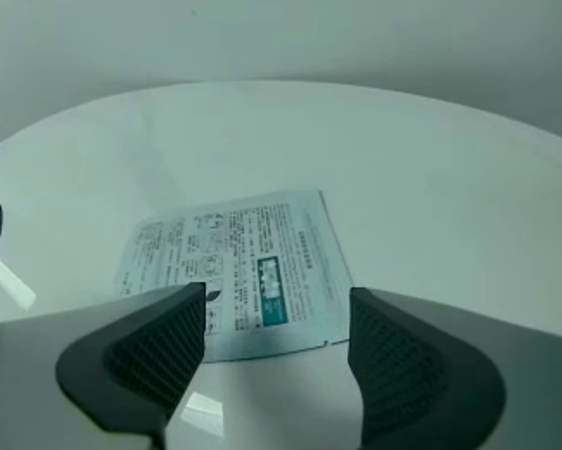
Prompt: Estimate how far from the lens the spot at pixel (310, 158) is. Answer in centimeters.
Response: 22.7 cm

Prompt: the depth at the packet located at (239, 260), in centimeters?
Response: 16.4 cm

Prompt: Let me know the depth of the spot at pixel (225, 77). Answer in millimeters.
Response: 396 mm

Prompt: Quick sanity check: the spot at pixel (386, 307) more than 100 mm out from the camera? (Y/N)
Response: N

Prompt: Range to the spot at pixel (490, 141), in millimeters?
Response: 213 mm

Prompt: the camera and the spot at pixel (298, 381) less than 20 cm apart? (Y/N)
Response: Y

